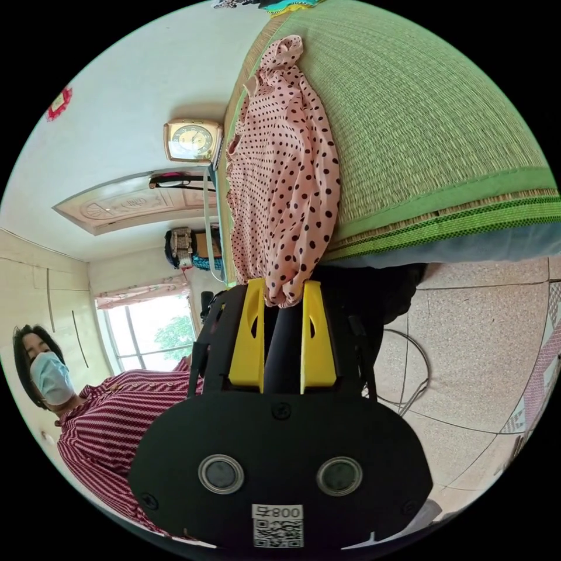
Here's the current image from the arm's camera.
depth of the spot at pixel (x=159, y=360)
Roughly 2.69m from the viewpoint.
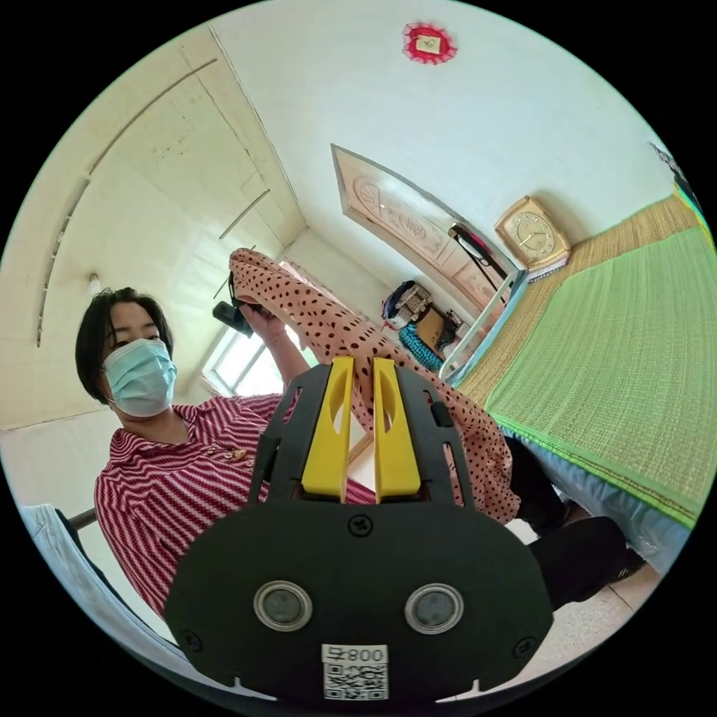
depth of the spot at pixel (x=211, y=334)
Roughly 3.06m from the viewpoint.
